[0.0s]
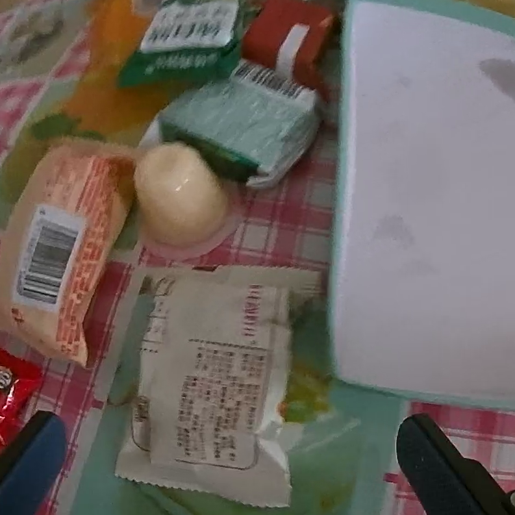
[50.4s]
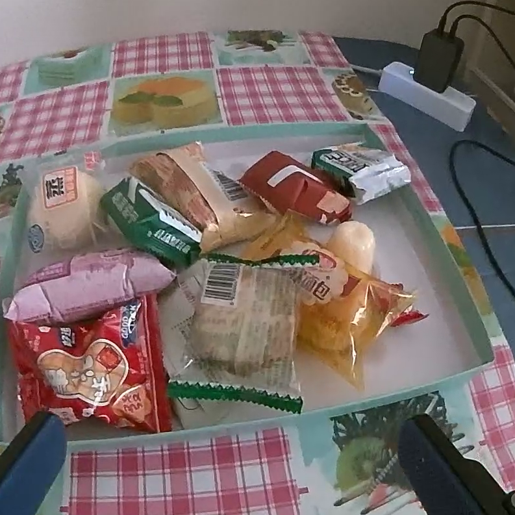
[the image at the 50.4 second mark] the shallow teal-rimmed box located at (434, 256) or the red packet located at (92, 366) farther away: the shallow teal-rimmed box
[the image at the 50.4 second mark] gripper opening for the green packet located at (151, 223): 1.1 inches
